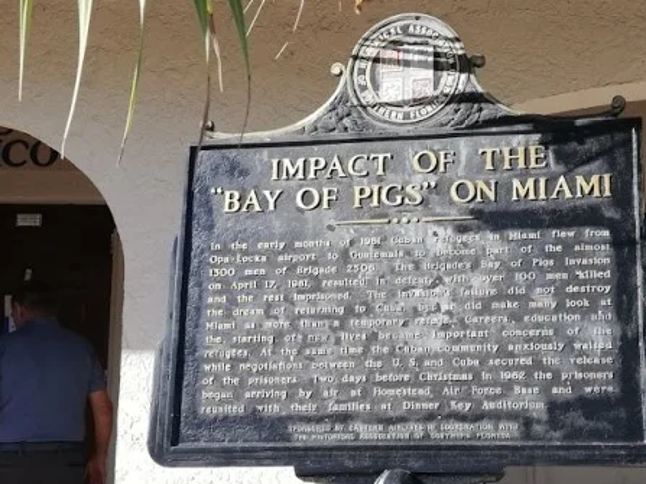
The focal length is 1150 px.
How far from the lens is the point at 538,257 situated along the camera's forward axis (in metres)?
2.47

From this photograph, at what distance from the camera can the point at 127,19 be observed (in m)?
4.39

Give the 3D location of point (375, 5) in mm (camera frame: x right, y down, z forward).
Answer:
(195, -870, 4257)

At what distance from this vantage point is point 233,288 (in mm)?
2682

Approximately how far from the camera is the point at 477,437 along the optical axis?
2395 millimetres

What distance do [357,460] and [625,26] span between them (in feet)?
7.79

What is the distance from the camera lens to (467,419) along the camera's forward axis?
2410 mm

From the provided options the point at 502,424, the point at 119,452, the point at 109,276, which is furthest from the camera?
the point at 109,276

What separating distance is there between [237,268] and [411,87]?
1.90 ft

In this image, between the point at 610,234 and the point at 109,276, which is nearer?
the point at 610,234

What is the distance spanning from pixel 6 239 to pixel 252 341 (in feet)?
16.7

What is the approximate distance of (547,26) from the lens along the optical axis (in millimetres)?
4201

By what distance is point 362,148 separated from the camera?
2.65m

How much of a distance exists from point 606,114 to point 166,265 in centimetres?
211

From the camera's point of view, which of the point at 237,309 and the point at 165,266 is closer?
the point at 237,309

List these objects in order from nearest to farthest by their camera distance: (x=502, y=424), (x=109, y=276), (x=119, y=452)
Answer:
(x=502, y=424) < (x=119, y=452) < (x=109, y=276)

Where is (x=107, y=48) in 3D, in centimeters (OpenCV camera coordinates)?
(-79, -71, 437)

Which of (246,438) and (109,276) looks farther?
(109,276)

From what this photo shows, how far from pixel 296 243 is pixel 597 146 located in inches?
28.2

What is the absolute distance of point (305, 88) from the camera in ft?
13.9

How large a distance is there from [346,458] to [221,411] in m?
0.32

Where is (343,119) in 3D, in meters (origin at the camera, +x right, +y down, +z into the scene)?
(0.05, -0.29, 2.70)

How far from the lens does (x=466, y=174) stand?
8.39 ft
